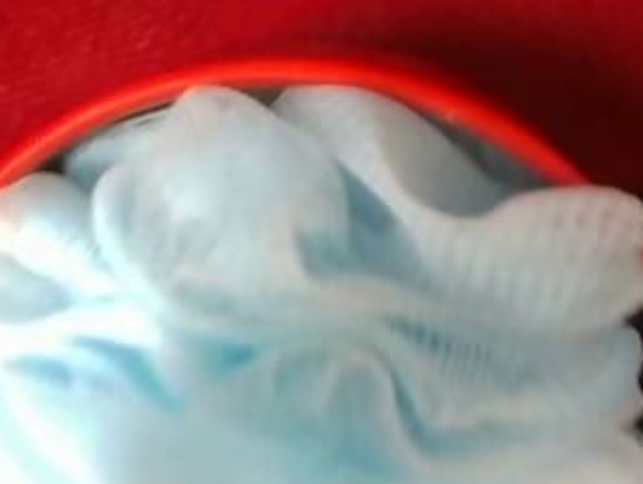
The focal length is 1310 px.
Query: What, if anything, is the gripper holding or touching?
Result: No gripper contact is clearly visible.
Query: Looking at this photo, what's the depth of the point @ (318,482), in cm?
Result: 18.1
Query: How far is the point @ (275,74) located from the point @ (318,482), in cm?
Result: 6.7
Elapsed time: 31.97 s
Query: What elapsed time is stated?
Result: The stated elapsed time is 31.97 s.
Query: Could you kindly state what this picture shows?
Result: The picture shows a blurry close-up of bunched, light blue material beside a curved red rim, with a red surface behind it.
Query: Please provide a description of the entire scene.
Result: A pale blue, crumpled fabric-like material with a ribbed or mesh-like texture fills most of the view. It lies against a round container or ring with a bright red rim, and the surface behind it is dark red. The image is rather blurry.
